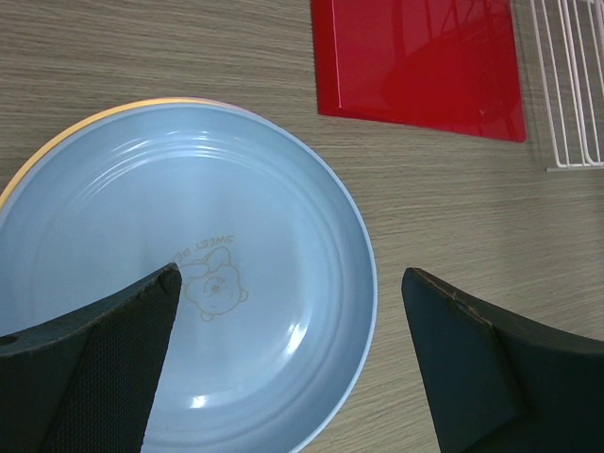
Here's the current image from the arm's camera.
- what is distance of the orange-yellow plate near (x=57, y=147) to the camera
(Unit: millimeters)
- 174 millimeters
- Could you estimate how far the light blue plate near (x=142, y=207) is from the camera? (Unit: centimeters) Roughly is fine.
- 21 centimeters
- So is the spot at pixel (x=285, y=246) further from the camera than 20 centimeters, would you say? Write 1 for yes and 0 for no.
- 1
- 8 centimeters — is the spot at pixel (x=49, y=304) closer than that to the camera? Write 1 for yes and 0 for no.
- 0
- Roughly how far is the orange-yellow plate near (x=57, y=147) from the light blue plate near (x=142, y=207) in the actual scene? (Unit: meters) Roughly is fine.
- 0.05 meters
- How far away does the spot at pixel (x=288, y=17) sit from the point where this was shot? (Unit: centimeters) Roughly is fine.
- 28 centimeters
